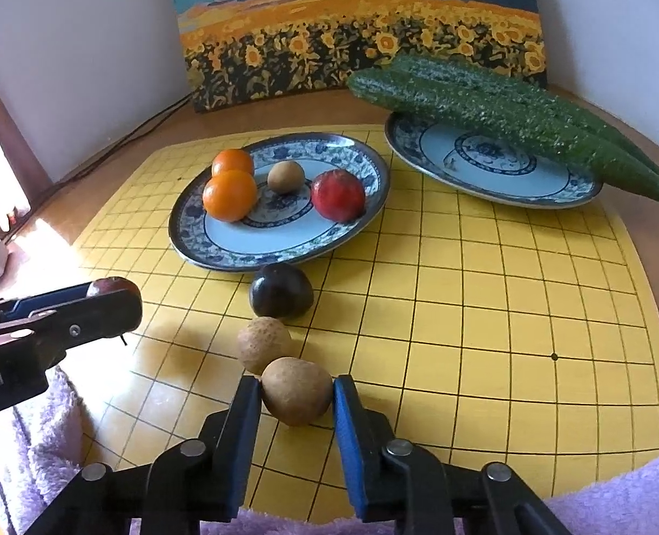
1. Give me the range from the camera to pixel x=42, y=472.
Around 8.7 centimetres.
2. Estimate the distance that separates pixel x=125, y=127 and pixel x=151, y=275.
Looks like 42.0 centimetres.
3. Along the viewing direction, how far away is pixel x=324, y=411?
The camera is 11.2 centimetres from pixel x=324, y=411.
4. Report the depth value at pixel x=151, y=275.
It's roughly 19.6 centimetres from the lens.
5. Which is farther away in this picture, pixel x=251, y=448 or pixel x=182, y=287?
That would be pixel x=182, y=287.
